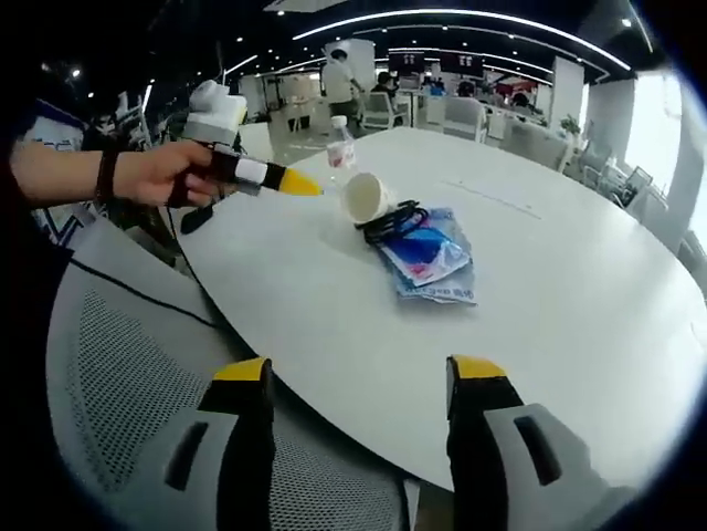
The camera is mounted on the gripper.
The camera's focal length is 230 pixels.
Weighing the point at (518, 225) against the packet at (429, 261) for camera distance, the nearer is the packet at (429, 261).
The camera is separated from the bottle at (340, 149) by 45.9 cm.
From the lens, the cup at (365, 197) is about 33.8 cm away.
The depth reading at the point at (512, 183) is 56.9 cm.
